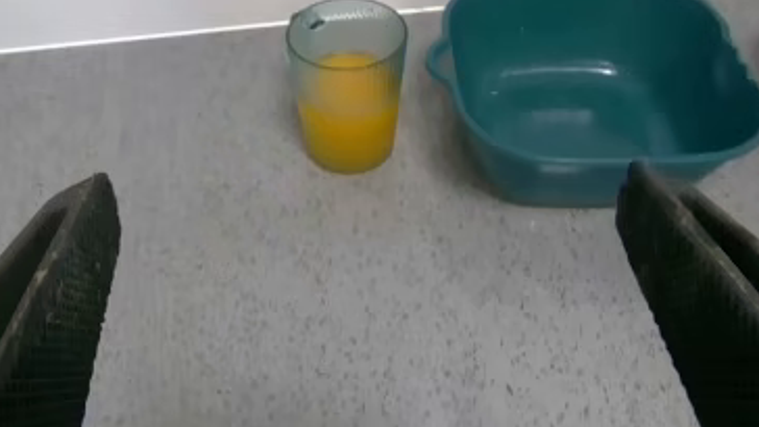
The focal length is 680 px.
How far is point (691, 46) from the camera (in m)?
0.511
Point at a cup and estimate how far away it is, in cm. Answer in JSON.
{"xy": [347, 32], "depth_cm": 50.2}
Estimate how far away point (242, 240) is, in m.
0.489
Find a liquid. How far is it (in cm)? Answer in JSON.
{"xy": [347, 103], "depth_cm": 46.3}
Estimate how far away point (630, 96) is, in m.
0.553
